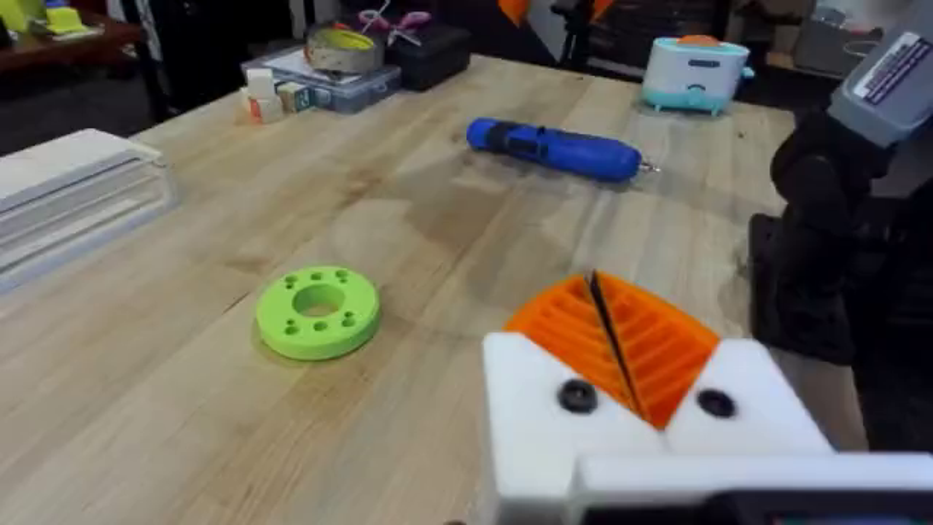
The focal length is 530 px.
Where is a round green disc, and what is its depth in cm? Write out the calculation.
Position in the image: (318, 305)
Opposite edges: (257, 313), (378, 313)
Apparent span = 378 − 257 = 121 px
Real span ≈ 8.5 cm
Distance from the camera = focal length × real span / apparent span = 530 × 8.5 / 121 = 37.2 cm
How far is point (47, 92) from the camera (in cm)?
291.1
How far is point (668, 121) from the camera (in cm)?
76.9
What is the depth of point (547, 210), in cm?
55.1
